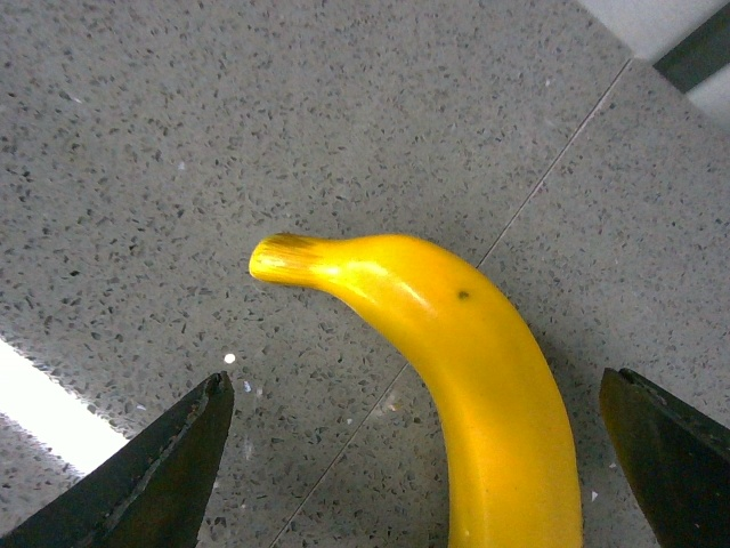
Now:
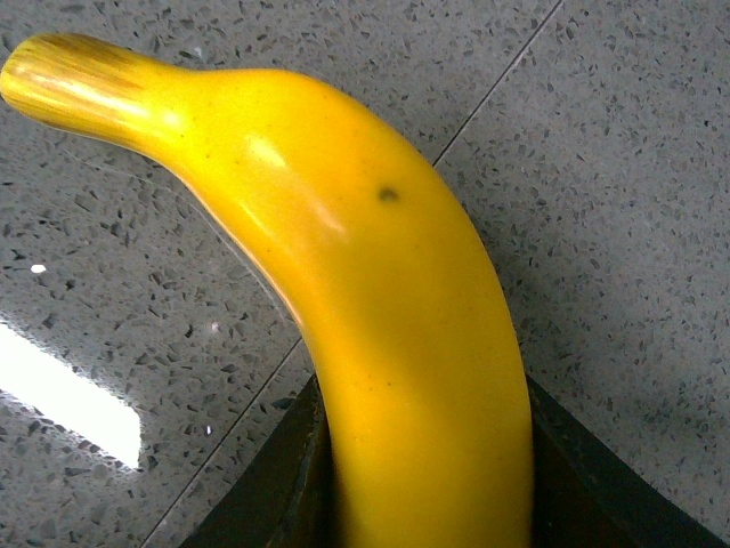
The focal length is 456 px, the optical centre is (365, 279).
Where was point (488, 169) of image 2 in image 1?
[520, 259]
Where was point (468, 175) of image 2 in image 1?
[506, 263]
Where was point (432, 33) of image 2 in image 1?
[481, 177]
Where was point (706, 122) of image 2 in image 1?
[674, 223]
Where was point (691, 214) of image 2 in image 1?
[668, 286]
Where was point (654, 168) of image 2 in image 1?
[636, 255]
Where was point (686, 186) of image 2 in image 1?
[662, 267]
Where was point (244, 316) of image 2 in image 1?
[371, 351]
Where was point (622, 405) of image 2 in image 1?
hidden
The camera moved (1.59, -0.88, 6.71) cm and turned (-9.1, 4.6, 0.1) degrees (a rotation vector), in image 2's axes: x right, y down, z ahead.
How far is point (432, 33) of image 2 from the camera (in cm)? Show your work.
Same point in image 1: (481, 177)
Lens distortion: small
Without the rotation = (481, 177) rotated by (9.1, -4.6, -0.1) degrees = (447, 100)
Shift in y = 100 - 33 = 67 px
Pixels from centre = 100 - 279 = -179 px
Depth = (focal length · move down - pixels from centre · move ahead) / shift = (456 · (-0.88) - (-179) · 6.71) / 67 = (-401.28 - (-1201.09)) / 67 = 799.81 / 67 = 11.9 cm
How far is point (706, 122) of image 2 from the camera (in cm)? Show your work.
Same point in image 1: (674, 223)
Lens distortion: small
Without the rotation = (674, 223) rotated by (9.1, -4.6, -0.1) degrees = (632, 152)
Shift in x = 632 - 706 = -74 px
Pixels from centre = 632 - 365 = 267 px
Depth = (focal length · move right - pixels from centre · move ahead) / shift = (456 · 1.59 - 267 · 6.71) / (-74) = (725.04 - 1791.57) / (-74) = -1066.53 / (-74) = 14.4 cm
